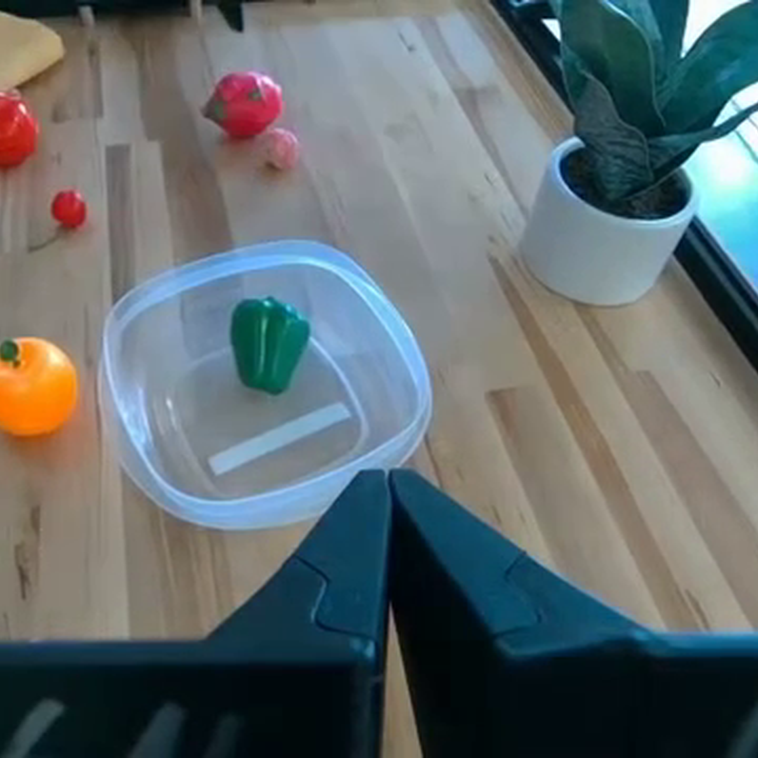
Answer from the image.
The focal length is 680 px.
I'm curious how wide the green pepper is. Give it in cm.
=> 4.3
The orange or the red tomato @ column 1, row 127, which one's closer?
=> orange
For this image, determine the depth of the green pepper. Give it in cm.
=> 39.7
